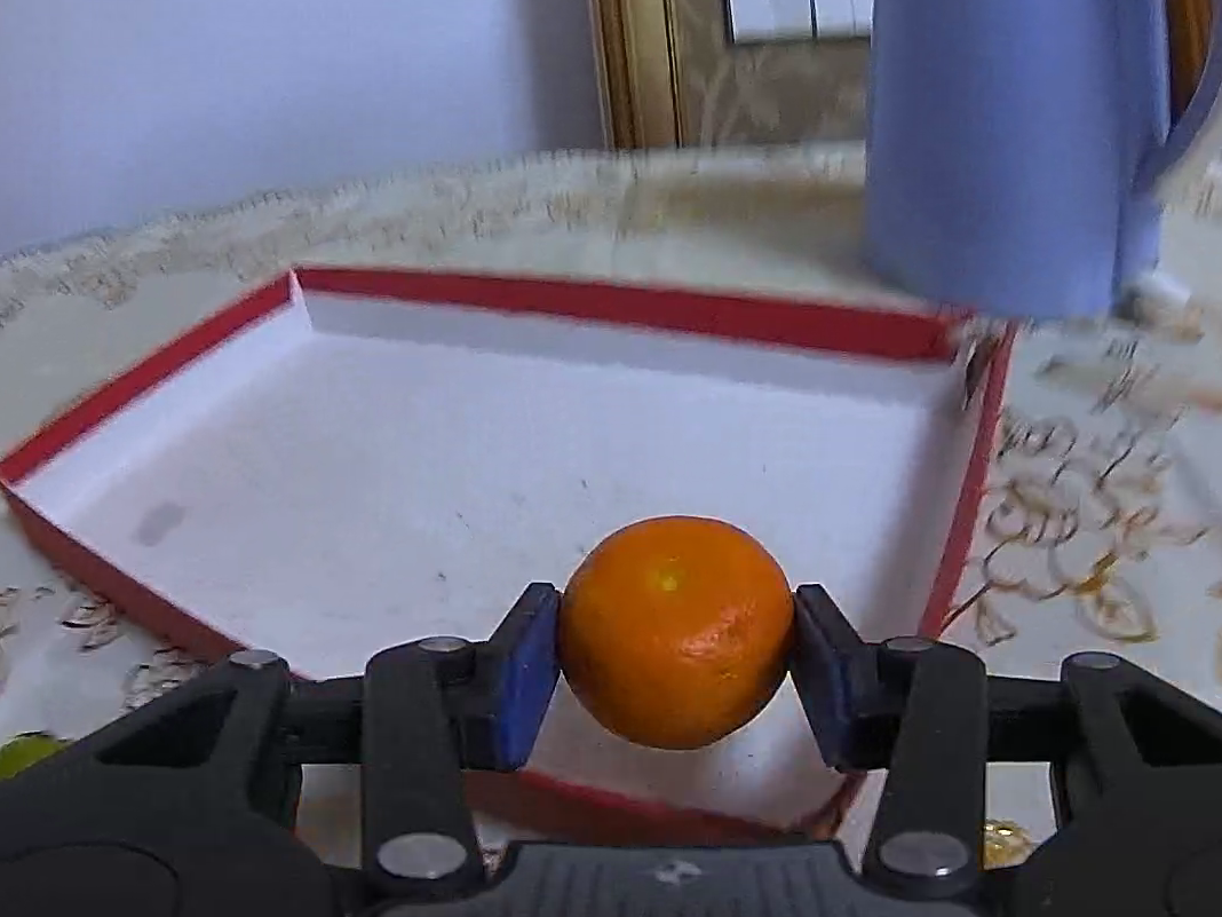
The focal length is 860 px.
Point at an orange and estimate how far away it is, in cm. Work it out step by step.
Pixel: (674, 625)
Edge pixels: (560, 617), (788, 646)
Span in the image = sqrt((788 - 560)^2 + (646 - 617)^2) = 230 px
Physical span: about 3.4 cm
Distance from the camera = focal length * physical span / span in the image = 860 * 3.4 / 230 = 12.7 cm
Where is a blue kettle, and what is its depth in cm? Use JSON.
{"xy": [1024, 150], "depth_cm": 31.3}
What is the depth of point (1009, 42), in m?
0.297
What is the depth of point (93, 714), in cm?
19.4
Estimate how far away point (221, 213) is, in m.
0.620
